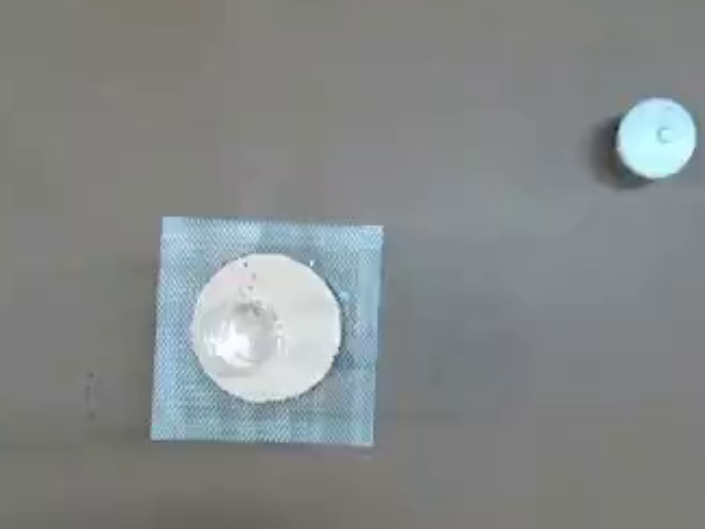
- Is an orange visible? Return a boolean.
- false
